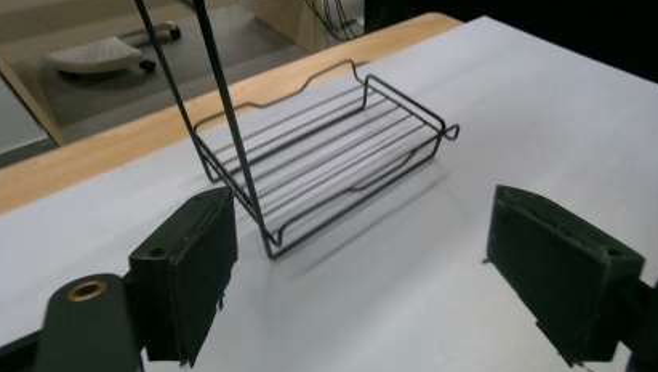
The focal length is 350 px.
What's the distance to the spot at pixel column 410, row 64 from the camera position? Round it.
Approx. 49 cm
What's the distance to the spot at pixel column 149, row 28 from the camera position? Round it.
Approx. 22 cm
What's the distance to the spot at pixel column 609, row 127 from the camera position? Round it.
Approx. 40 cm
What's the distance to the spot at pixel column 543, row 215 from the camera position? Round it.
Approx. 8 cm
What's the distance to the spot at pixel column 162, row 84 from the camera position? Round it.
Approx. 151 cm
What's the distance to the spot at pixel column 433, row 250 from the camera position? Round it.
Approx. 28 cm
